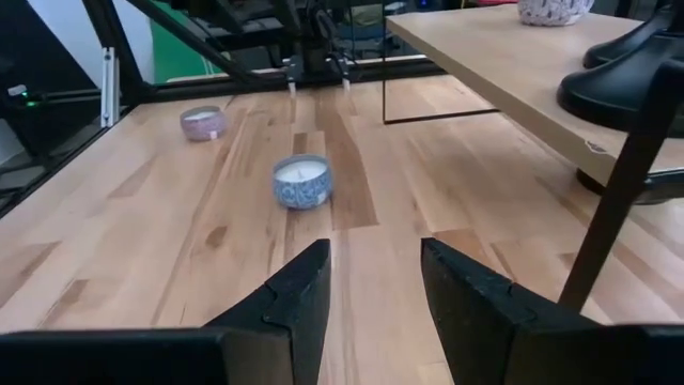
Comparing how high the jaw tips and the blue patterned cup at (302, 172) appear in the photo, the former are lower.
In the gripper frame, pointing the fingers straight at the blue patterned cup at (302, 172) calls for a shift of 6 cm left and 5 cm down.
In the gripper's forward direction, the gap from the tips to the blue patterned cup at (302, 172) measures 25 cm.
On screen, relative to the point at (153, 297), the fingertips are higher.
